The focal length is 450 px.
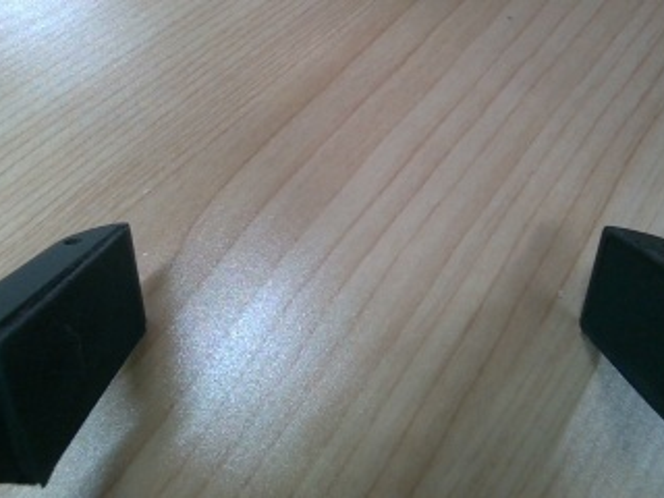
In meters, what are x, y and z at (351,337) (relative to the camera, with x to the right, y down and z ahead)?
(0.004, 0.019, 0.099)

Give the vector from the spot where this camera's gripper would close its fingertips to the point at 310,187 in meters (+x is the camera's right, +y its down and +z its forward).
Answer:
(-0.016, -0.017, 0.002)

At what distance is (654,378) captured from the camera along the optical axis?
0.071 meters

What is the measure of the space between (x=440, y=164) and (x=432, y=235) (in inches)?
0.81

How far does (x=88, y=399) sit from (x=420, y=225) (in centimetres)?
7.7

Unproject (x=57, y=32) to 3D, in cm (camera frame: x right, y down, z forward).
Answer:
(-8.2, -6.5, 13.3)

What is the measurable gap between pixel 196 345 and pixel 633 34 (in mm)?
153

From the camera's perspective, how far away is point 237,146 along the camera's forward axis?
11.8 centimetres

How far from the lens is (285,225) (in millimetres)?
110

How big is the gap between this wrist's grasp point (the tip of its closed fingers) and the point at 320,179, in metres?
0.024

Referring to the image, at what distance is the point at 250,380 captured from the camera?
9.5 cm

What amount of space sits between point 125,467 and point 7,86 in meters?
0.108

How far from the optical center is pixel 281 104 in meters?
0.124

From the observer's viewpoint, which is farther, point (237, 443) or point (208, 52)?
point (208, 52)

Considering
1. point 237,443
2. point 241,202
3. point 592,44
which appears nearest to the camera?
point 237,443

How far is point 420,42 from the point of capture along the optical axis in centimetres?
13.3

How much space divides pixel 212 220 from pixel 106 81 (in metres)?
0.055

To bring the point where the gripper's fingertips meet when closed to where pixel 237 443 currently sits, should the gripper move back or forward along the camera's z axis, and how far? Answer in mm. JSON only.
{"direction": "back", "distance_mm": 21}

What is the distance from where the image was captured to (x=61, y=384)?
0.214ft

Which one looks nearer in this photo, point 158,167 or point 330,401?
point 330,401

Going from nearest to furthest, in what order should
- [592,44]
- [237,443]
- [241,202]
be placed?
[237,443] → [241,202] → [592,44]

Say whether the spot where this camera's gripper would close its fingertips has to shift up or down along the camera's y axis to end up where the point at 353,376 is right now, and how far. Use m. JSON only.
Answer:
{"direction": "down", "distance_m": 0.025}

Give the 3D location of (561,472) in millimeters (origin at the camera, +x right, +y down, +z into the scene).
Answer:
(45, 44, 88)

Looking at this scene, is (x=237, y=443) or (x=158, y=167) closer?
(x=237, y=443)

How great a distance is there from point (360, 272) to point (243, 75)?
67mm

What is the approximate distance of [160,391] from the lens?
0.094 m

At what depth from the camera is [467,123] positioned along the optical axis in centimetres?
12.1
